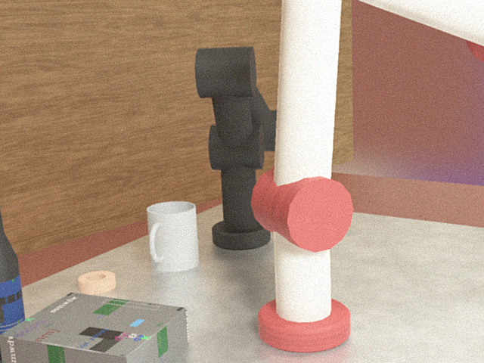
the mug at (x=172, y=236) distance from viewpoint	135 cm
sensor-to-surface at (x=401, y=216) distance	472 cm
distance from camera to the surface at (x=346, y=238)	152 cm
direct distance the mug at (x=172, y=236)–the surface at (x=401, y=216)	356 cm
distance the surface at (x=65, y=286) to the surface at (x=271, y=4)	450 cm
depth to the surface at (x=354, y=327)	110 cm
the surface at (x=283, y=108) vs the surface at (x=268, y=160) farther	the surface at (x=268, y=160)
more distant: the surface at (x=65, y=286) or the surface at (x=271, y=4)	the surface at (x=271, y=4)
